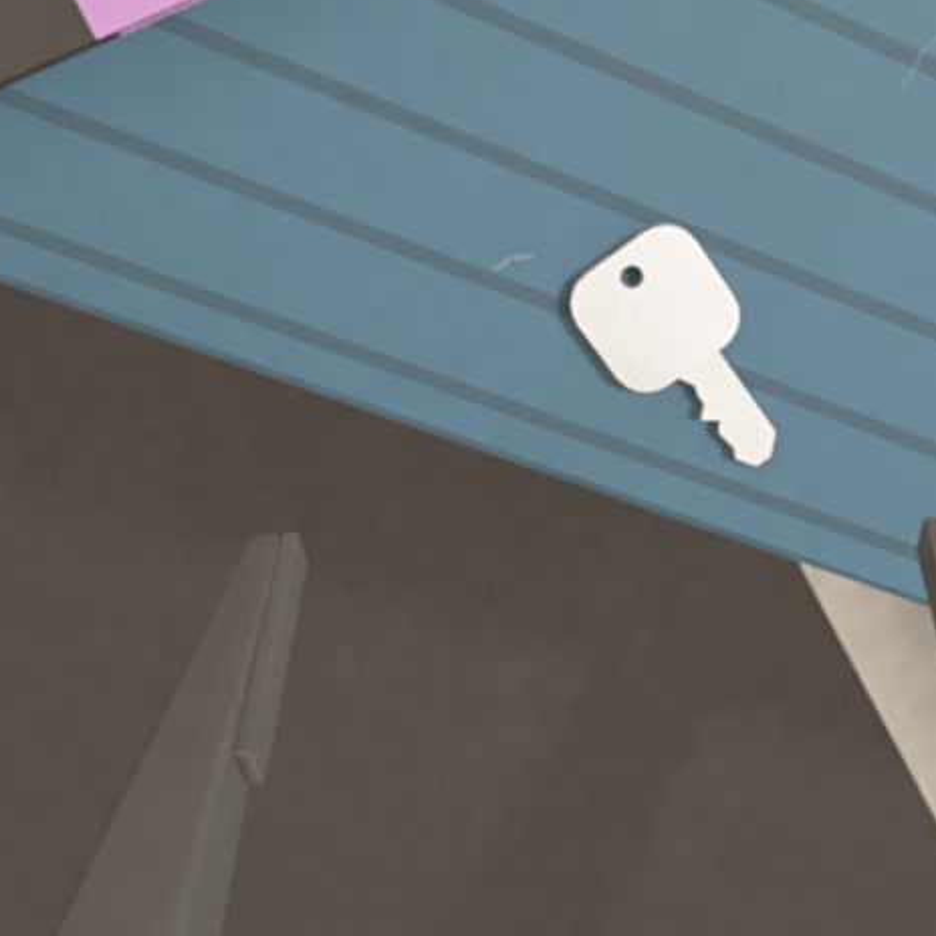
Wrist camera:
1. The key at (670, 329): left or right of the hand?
right
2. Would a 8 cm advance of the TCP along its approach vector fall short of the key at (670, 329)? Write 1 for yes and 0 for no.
0
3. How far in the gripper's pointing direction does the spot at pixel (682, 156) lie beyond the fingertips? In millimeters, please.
75
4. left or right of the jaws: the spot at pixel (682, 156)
right
